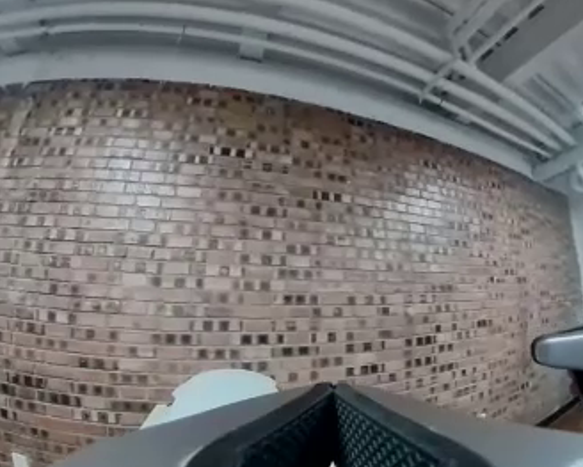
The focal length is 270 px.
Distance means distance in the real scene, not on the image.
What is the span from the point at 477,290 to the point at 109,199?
2177 millimetres

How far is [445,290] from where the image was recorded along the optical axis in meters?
1.440

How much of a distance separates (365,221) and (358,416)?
141.3cm

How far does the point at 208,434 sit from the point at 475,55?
2049 millimetres

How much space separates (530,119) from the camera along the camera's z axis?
1620 mm

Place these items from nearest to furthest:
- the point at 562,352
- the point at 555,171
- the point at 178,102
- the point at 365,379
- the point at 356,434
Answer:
1. the point at 356,434
2. the point at 562,352
3. the point at 365,379
4. the point at 178,102
5. the point at 555,171

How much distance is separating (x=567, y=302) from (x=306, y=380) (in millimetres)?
2733

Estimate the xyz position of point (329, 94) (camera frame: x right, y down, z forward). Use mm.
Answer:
(226, -892, 1621)

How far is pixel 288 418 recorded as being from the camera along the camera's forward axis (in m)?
0.077

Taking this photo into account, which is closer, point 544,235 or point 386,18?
point 386,18

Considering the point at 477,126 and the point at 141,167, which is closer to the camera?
the point at 141,167

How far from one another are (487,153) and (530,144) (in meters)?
0.457

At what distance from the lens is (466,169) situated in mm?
1781

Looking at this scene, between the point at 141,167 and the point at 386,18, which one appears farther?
the point at 386,18

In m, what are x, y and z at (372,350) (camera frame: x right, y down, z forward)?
(0.405, 0.598, 1.239)

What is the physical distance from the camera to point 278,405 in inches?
3.44

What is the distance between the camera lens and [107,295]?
3.447 feet

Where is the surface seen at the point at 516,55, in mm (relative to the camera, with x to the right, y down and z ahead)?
(1522, -1320, 1334)

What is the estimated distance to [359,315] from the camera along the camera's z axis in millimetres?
1278

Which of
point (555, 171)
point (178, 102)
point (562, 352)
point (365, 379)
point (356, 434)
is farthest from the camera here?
point (555, 171)

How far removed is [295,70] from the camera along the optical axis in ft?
5.307

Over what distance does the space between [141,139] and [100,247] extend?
0.565 metres

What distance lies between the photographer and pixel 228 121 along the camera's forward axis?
141.0cm
